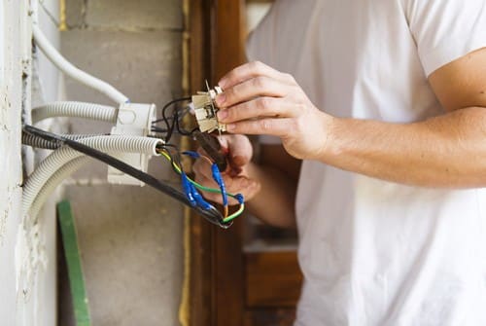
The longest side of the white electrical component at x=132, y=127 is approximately 4.5 inches.
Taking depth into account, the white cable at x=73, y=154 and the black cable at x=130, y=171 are 3.6 inches apart.
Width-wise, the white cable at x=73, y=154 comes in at 0.8 inches.
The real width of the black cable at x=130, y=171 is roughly 0.4 inches.
